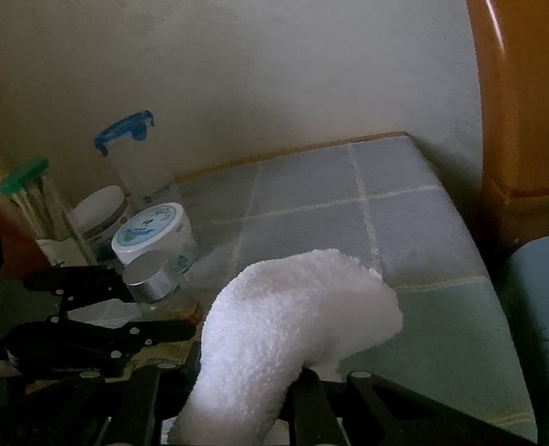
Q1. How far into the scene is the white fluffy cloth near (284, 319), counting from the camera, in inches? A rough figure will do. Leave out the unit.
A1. 4

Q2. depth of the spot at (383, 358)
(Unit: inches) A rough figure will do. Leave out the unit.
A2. 9

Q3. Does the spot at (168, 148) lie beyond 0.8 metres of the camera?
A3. No.

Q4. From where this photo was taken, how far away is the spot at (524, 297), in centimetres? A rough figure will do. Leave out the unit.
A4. 35

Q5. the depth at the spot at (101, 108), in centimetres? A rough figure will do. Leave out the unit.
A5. 56

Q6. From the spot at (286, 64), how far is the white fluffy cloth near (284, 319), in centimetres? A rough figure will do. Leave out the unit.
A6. 50

